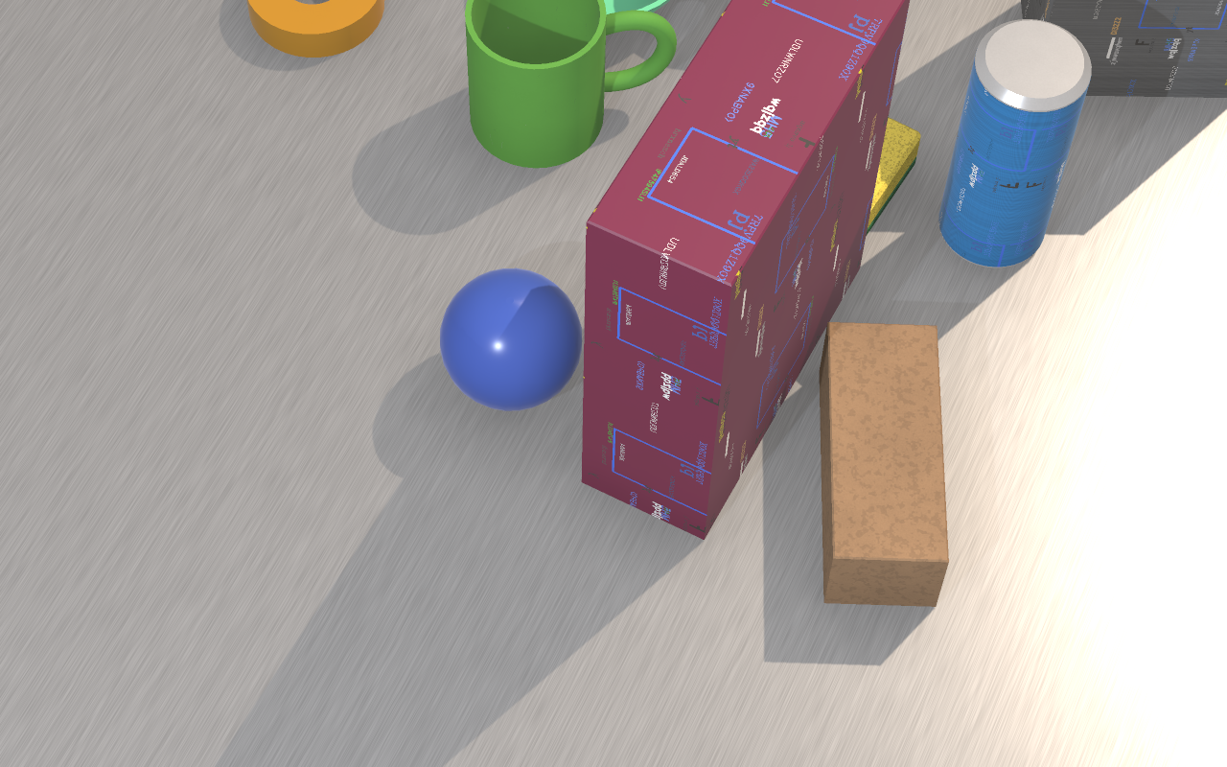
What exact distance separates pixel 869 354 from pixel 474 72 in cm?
24.2

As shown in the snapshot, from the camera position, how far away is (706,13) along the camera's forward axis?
130.6cm

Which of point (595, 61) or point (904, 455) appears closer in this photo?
point (904, 455)

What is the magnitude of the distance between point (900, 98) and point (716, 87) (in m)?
0.29

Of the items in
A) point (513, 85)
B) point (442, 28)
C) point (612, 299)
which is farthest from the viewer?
point (442, 28)

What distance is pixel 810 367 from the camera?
1.19 meters

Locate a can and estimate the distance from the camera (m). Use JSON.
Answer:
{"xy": [1013, 141], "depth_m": 1.134}

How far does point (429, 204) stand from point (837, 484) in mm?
268

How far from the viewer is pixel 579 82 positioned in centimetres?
120.5

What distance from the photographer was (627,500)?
1.15 m

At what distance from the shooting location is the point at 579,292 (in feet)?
3.98

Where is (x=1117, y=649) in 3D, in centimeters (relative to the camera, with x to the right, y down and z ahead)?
(22.7, 12.0, 111.9)

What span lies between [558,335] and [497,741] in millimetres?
187

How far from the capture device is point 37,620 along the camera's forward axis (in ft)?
3.66

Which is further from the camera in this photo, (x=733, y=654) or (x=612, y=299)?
(x=733, y=654)

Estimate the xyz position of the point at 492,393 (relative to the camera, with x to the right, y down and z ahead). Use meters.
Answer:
(-0.056, 0.005, 1.139)

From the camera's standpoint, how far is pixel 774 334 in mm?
1086

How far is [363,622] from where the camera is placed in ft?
3.67
